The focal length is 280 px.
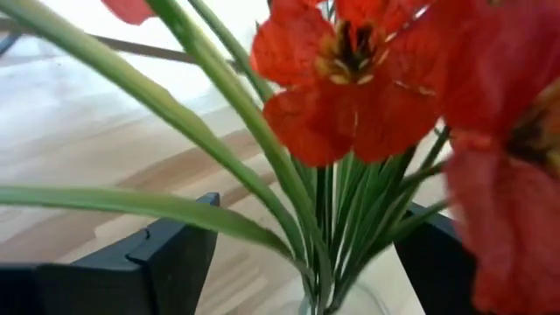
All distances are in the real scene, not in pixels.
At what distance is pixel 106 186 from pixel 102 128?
0.082 metres

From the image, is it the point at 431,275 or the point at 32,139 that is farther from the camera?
the point at 32,139

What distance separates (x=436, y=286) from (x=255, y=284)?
0.219m

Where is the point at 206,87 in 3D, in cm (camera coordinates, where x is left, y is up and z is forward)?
(10.9, 10.5, 40.6)

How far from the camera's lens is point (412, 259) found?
90 millimetres

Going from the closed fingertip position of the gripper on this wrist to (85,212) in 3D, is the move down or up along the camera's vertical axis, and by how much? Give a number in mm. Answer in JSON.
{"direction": "down", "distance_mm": 32}

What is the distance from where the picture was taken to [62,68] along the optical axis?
37.3 cm

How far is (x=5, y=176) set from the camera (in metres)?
0.280

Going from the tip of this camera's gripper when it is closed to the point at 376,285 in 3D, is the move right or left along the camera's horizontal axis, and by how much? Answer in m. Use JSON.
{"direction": "right", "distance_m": 0.088}

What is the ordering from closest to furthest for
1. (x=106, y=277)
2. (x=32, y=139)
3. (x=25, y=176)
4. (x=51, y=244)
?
(x=106, y=277) < (x=51, y=244) < (x=25, y=176) < (x=32, y=139)

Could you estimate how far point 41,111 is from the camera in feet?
1.084

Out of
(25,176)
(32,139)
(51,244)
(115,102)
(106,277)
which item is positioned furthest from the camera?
(115,102)

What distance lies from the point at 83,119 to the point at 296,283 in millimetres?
309

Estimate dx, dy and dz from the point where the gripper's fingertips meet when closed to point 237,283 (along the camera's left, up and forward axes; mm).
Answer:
(52, -98, 158)

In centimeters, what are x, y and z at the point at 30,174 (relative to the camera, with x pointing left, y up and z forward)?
(25.7, -1.5, 28.6)

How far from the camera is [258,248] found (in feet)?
0.960

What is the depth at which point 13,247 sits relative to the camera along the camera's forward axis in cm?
24.7

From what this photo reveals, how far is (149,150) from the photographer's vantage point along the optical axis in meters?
0.329

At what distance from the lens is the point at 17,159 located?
0.957ft

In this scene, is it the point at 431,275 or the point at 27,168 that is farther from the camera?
the point at 27,168

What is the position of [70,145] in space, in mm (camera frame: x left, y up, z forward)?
(236, 16, 313)

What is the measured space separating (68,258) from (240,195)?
0.547ft

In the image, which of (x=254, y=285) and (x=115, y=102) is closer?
(x=254, y=285)

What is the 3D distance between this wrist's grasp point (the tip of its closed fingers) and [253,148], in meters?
0.260

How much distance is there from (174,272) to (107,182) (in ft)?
0.906

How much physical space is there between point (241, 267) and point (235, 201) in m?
0.071

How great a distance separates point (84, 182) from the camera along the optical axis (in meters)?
0.292
